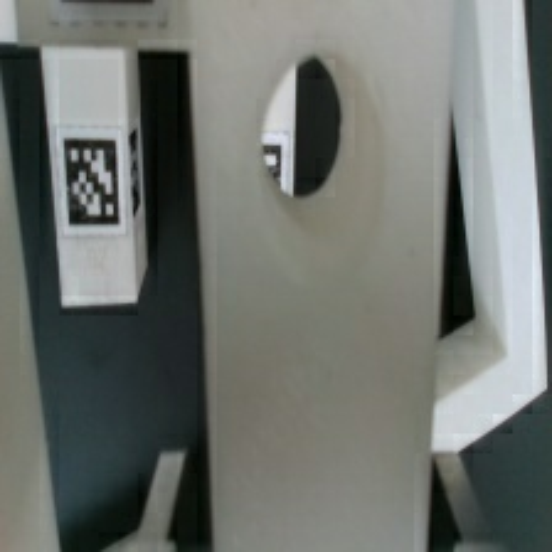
Prompt: What's the distance to pixel (163,383) from the camera position, in millimeters? Format: JSON
Response: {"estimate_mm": 207}

Prompt: What's the distance to pixel (89,361) from the camera position, in millimeters? Format: JSON
Response: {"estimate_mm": 201}

Prompt: What's the distance to pixel (139,491) from the camera position, in millimeters? Format: JSON
Response: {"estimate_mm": 216}

Prompt: What's the distance to pixel (144,237) from the camera position, in millimeters? Format: JSON
Response: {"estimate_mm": 185}

Prompt: What's the distance to pixel (481,245) from the camera position, in millimeters? Format: JSON
Response: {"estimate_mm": 195}

Prompt: What's the distance to pixel (528,400) from the camera position, in millimeters? Format: JSON
Response: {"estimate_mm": 196}

Prompt: Depth reading at pixel (518,240), in millimeters? Format: JSON
Response: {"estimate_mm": 181}

